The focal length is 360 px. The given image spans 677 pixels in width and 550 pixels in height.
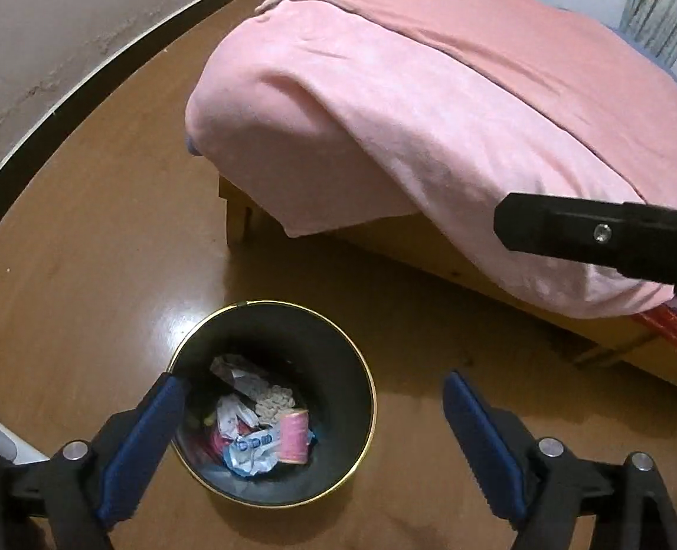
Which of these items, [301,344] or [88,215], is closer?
[301,344]

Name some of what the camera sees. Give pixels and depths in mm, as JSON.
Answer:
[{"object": "wooden floor", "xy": [72, 261], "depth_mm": 600}, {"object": "black bin", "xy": [276, 488], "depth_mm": 457}, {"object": "pink packet", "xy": [295, 435], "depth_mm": 504}, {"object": "bed", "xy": [427, 90], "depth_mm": 413}, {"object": "crumpled blue-and-white wrapper", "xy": [252, 450], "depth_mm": 489}]

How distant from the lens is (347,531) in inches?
20.65

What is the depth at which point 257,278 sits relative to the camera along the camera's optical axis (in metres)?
0.707

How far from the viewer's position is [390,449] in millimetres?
618

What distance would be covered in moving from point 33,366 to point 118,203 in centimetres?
40.1

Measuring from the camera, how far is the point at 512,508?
0.214ft

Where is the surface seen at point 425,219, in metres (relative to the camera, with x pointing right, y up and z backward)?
(0.119, 0.075, -0.479)

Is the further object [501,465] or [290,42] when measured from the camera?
[290,42]

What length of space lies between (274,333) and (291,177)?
21.4cm

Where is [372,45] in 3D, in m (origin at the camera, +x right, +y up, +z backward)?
(0.058, 0.344, -0.465)

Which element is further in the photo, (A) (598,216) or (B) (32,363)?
(B) (32,363)

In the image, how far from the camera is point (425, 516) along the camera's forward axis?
1.868ft

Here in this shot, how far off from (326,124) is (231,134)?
0.098 m

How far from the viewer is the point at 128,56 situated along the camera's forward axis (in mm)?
850

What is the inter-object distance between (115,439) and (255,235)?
70.1cm

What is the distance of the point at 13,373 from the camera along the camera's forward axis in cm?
45.7

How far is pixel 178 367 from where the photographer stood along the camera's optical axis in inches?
14.49
